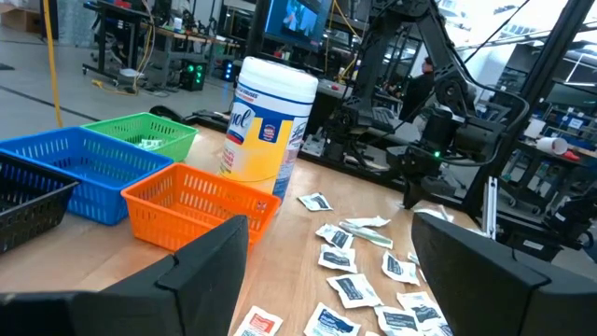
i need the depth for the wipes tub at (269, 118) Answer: 37.0 cm or so.
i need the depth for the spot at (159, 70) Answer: 360.6 cm or so.
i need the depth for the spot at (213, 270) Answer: 7.4 cm or so.
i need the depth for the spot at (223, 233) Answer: 8.7 cm or so.
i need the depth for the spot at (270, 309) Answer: 29.3 cm or so.
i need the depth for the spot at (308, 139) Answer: 84.5 cm or so.
